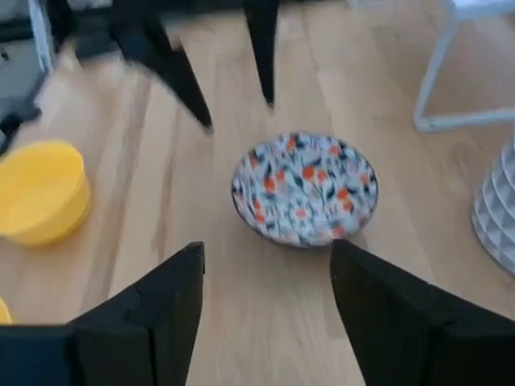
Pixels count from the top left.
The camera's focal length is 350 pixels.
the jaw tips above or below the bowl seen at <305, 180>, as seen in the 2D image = Below
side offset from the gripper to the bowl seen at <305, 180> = Right: 5.8 centimetres
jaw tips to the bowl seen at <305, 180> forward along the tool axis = 21.4 centimetres
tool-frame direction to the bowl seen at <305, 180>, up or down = Down
